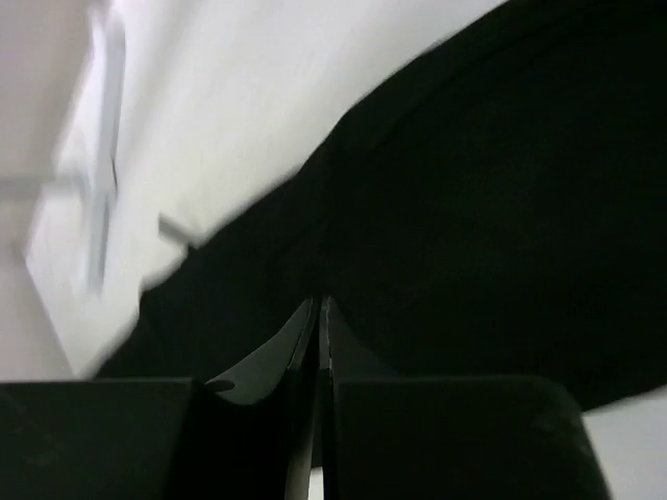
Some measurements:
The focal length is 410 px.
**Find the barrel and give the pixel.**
Not in frame

**Tell me the distance from the viewpoint to the point at <400, 414>. Measure in cm. No need to be exact.**
3

**Along the viewing direction, how far away is the point at <512, 357>? Measure in cm. No need to be exact.**
23

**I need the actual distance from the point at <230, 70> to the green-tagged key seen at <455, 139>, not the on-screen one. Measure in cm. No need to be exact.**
No green-tagged key in view

**Distance from the point at <400, 81> to the fabric seen at <500, 188>? Measure in cm. No need to be exact.**
9

